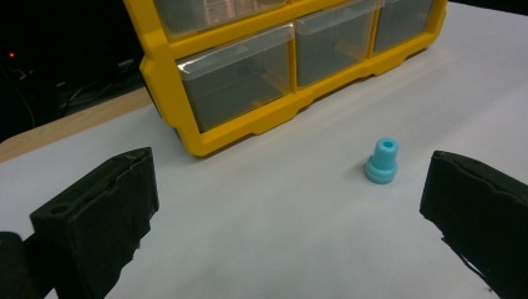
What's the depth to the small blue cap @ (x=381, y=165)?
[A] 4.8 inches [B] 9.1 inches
[B] 9.1 inches
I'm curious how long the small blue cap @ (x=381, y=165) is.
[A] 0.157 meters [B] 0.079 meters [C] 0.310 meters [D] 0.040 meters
[D] 0.040 meters
